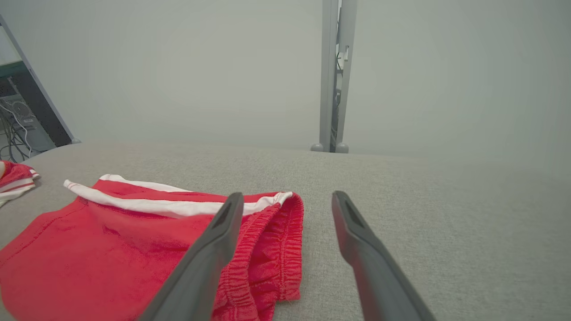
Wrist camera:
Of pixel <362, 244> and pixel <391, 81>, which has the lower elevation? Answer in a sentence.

It's pixel <391, 81>.

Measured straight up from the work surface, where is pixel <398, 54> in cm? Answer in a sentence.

Its height is 13.3 cm.

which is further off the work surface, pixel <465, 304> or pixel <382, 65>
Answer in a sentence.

Pixel <382, 65> is higher.

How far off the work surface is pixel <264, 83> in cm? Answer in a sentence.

Its height is 6.7 cm.

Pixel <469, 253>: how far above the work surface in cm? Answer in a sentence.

It's 0.0 cm up.

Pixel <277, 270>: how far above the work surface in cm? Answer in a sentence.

It's 2.3 cm up.

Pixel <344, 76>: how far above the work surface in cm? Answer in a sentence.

Its height is 8.2 cm.

